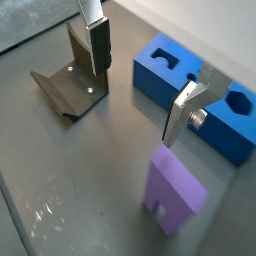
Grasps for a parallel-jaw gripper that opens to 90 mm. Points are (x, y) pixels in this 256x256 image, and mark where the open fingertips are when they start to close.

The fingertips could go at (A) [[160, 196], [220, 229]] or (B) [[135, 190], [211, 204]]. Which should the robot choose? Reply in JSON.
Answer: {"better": "B", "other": "finger_hits_object"}

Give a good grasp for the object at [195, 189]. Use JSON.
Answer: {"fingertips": [[148, 212], [190, 167]]}

